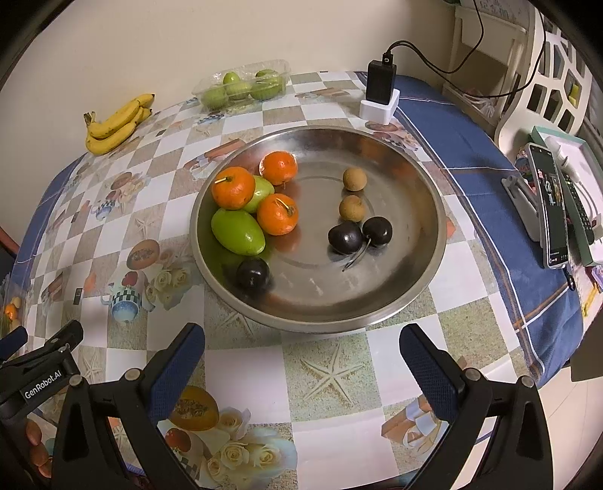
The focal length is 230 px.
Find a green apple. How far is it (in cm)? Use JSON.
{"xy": [214, 99], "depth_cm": 33.6}
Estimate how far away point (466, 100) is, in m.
0.352
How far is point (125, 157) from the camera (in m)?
0.334
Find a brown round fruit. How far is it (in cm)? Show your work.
Position in the image: (350, 208)
Endpoints: (338, 208), (364, 208)
Apparent size = 364 - 338 = 26 px
Real size ≈ 2.3 cm
Distance = focal length × real size / apparent size = 230 × 2.3 / 26 = 20.3 cm
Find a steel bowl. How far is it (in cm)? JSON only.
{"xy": [311, 295], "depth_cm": 18.8}
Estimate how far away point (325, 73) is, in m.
0.411
